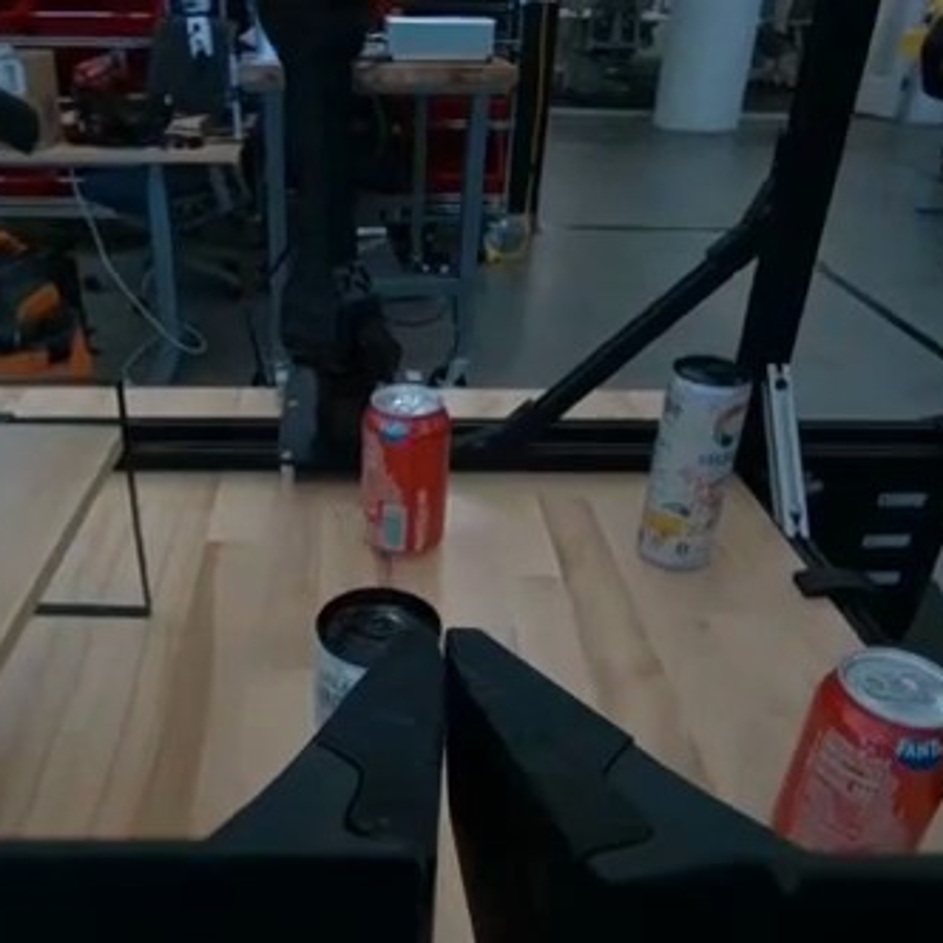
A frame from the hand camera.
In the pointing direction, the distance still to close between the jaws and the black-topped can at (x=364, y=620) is 10.5 inches.
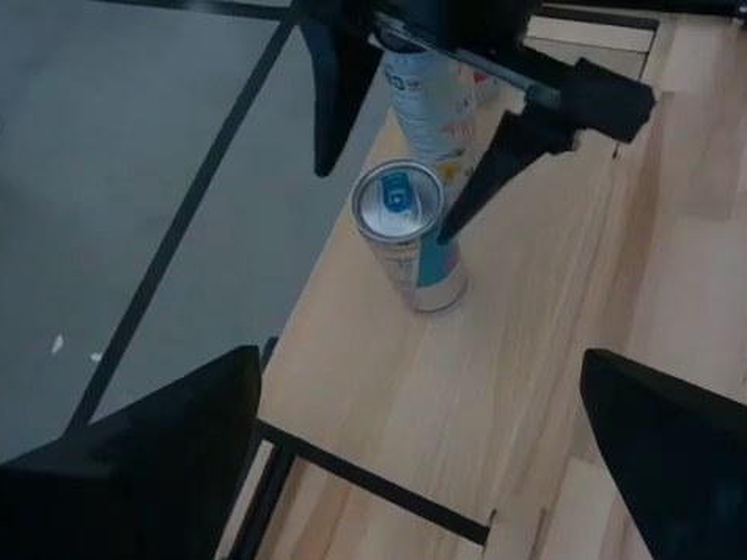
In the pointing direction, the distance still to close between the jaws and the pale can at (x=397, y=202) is 7.1 inches.
